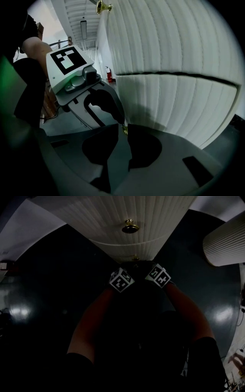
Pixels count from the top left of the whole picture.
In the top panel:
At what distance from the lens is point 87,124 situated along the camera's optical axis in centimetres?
8.1

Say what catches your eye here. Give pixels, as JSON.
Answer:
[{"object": "knob", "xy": [124, 130]}]

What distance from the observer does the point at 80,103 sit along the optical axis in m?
0.09

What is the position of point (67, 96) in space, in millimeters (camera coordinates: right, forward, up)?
(-95, 80, 0)

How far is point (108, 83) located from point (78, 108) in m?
1.73

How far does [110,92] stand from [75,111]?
0.09 meters

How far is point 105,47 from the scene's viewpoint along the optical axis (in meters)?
1.49

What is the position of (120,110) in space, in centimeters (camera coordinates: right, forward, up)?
(-0.3, 13.5, -3.4)

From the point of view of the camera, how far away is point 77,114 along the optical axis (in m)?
0.08

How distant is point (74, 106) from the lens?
0.08m

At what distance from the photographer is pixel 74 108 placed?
0.261 feet

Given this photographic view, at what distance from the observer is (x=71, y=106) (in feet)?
0.26

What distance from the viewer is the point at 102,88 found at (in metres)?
0.13

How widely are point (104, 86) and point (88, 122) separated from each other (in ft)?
0.29
